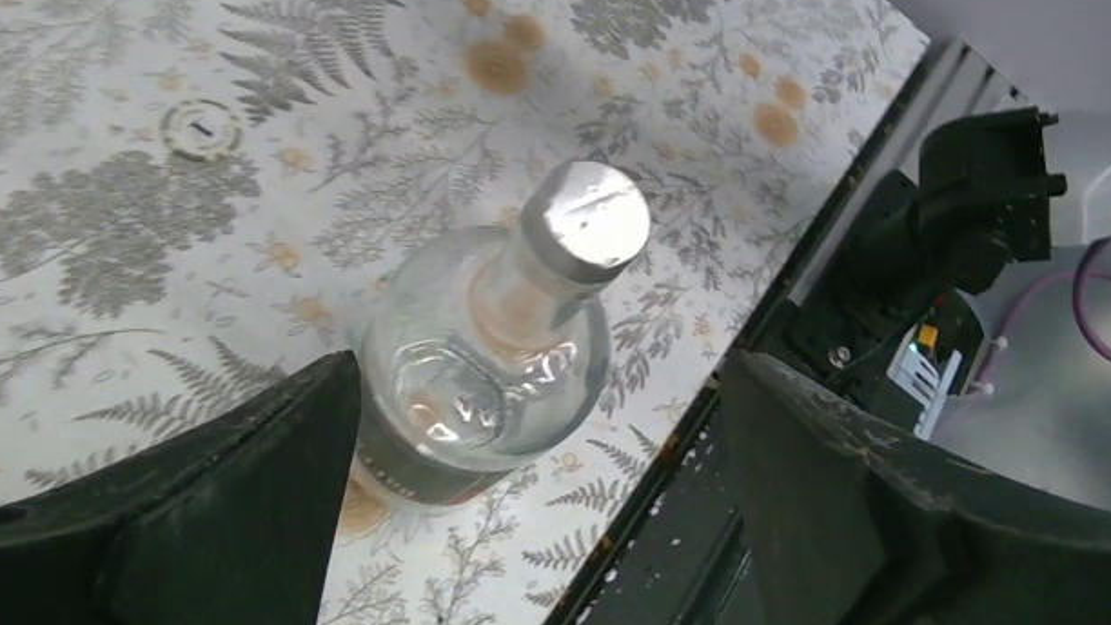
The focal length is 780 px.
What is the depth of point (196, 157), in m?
0.42
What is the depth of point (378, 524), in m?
0.38
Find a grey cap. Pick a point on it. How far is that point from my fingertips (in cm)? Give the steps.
Where the fingertips would meet: pixel (542, 370), depth ≈ 14.9 cm
Grey cap: pixel (585, 218), depth ≈ 20.9 cm
Ahead = object depth - fingertip depth = 20.9 - 14.9 = 6.0 cm
Right of the fingertips ≈ 1.1 cm
Down from the fingertips ≈ -3.3 cm
Straight-line distance = √(ahead² + right² + down²) = √(6.0² + 1.1² + (-3.3)²) = 6.9 cm
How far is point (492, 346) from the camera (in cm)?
25.2
